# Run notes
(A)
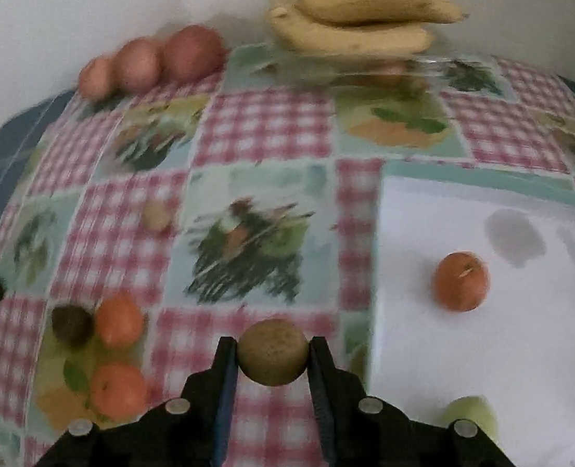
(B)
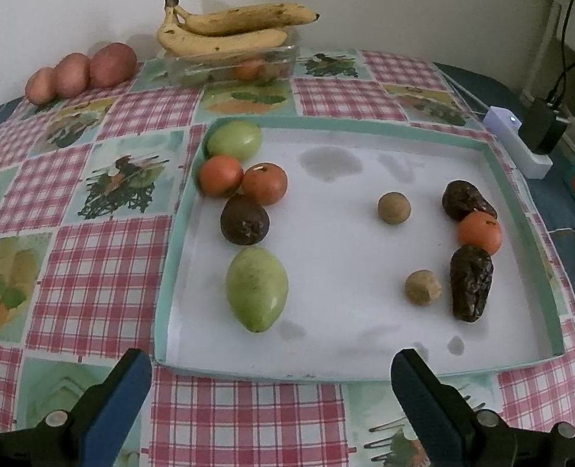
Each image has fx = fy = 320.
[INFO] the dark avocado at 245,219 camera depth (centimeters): 22.3
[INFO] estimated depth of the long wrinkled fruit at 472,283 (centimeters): 19.9
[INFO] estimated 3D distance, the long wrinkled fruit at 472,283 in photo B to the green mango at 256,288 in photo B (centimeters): 15.1
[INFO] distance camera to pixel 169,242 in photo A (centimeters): 23.9
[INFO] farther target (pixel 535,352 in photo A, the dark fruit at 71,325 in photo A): dark fruit at 71,325 in photo A
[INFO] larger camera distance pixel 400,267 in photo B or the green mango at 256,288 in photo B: pixel 400,267 in photo B
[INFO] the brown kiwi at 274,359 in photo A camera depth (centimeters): 10.5
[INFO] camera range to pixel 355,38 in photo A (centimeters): 25.5
